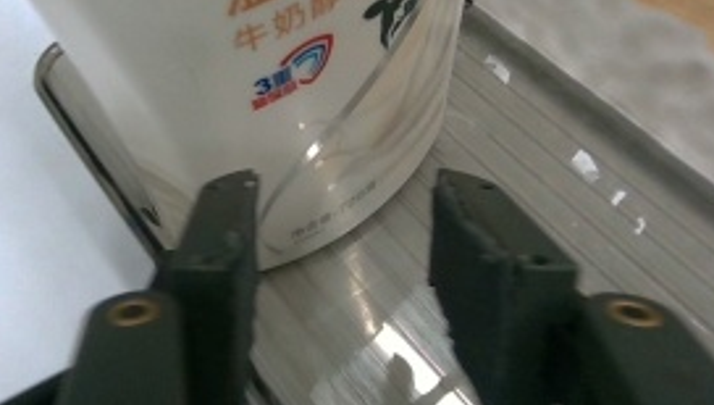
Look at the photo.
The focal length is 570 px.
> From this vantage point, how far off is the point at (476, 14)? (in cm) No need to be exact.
Approx. 23 centimetres
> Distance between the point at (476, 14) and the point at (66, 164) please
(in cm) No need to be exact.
Approx. 17 centimetres
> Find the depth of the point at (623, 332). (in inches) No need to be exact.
Approx. 3 inches
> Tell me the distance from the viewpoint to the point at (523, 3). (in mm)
Approx. 213 millimetres
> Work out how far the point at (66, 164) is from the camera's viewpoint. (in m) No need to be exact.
Approx. 0.20 metres
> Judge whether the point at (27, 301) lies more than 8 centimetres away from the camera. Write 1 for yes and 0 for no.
1
